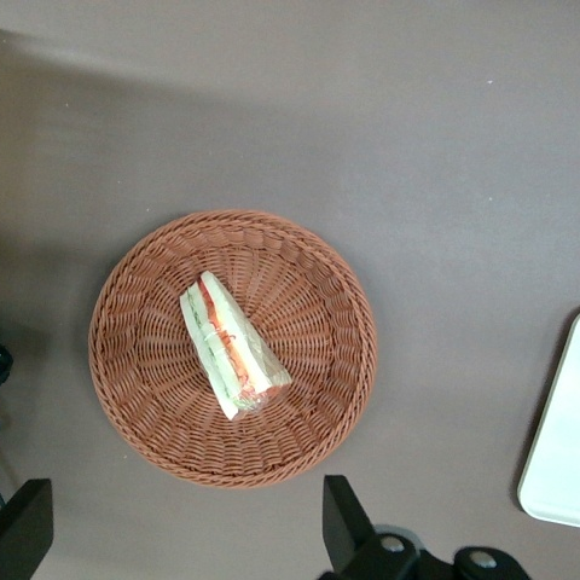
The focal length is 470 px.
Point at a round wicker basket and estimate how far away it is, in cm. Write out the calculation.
Position in the image: (319, 410)
Edges: (88, 349), (376, 349)
Size in pixels = 376 − 88 = 288 px
True size ≈ 29.2 cm
Depth = focal length × true size / size in pixels = 470 × 29.2 / 288 = 47.7 cm
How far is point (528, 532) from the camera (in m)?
0.564
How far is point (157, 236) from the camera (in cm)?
45.8
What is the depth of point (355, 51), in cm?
48.3
